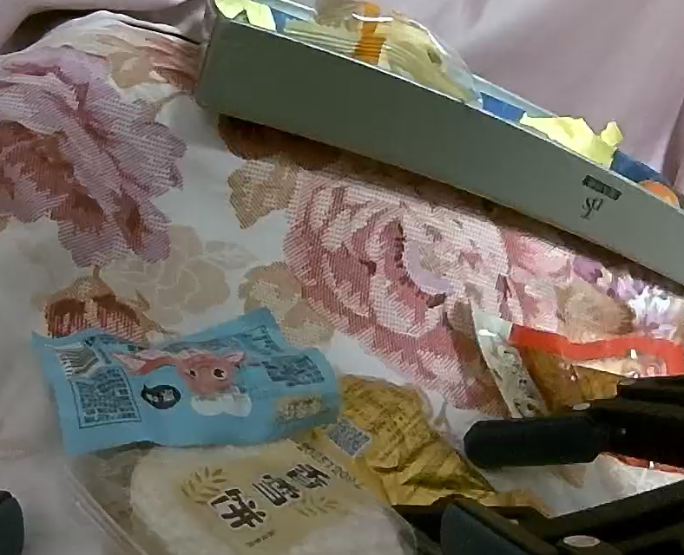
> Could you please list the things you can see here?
Snack packets, a grey box, floral fabric, black gripper fingers
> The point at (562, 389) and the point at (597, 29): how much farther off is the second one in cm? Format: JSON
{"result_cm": 29.9}
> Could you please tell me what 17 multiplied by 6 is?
17 multiplied by 6 is 102.
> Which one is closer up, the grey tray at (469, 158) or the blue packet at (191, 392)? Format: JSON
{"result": "blue packet"}
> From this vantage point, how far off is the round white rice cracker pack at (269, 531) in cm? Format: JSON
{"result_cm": 14.3}
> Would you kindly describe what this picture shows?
Several packaged snacks lie on a floral-patterned fabric beside a long grey box holding more items, with black gripper fingers at the edge.
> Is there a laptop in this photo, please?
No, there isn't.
